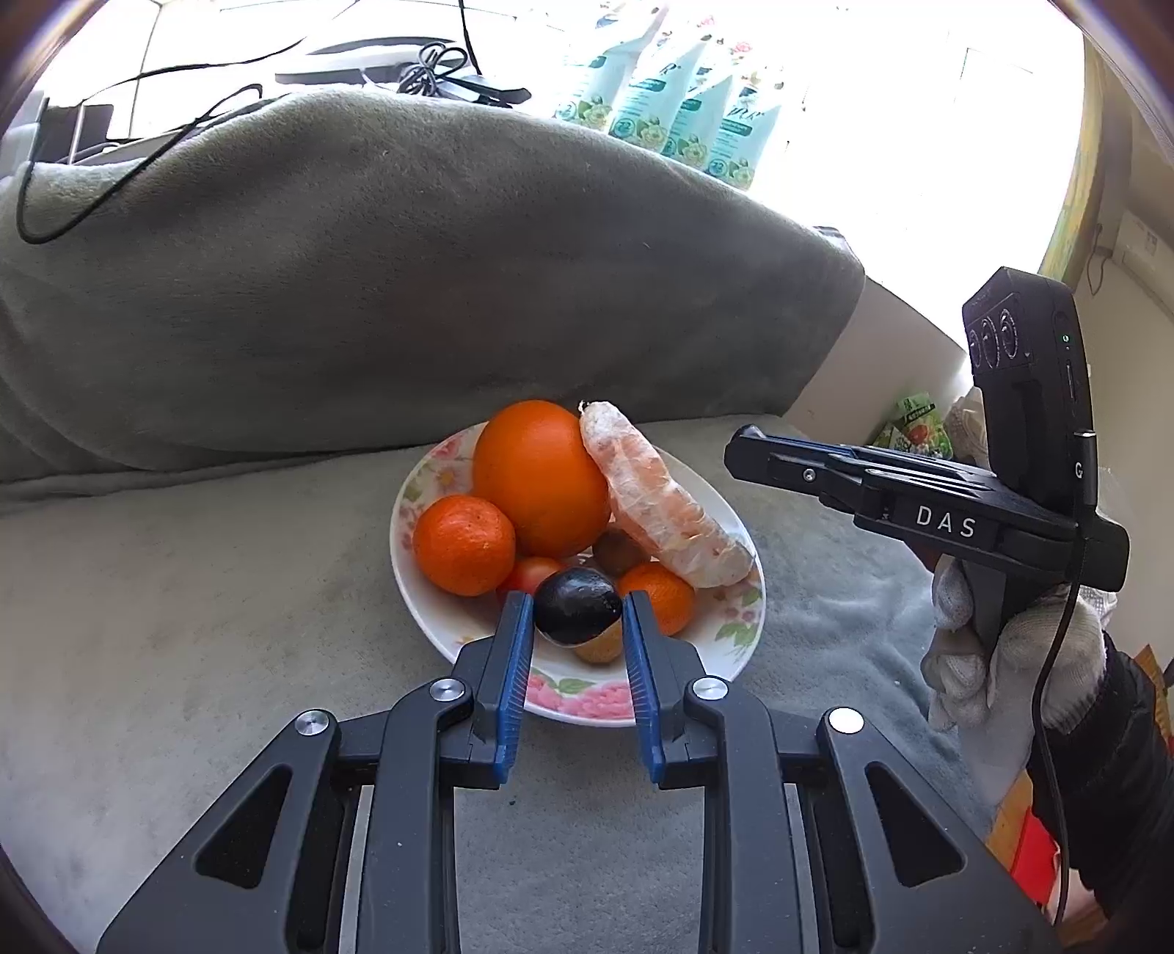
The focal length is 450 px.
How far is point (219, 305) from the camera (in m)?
0.135
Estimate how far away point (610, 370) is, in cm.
30.1
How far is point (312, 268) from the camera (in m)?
0.150
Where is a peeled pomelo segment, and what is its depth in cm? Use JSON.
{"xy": [660, 505], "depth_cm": 17.6}
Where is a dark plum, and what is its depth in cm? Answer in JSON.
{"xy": [577, 605], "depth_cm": 11.9}
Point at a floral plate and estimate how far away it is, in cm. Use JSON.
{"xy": [579, 696], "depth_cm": 15.2}
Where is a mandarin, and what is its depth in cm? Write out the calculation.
Pixel: (461, 543)
Endpoints: (415, 529), (515, 562)
Size in pixels = √((515 - 415)² + (562 - 529)²) = 105 px
True size ≈ 4.0 cm
Distance from the camera = focal length × true size / size in pixels = 450 × 4.0 / 105 = 17.1 cm
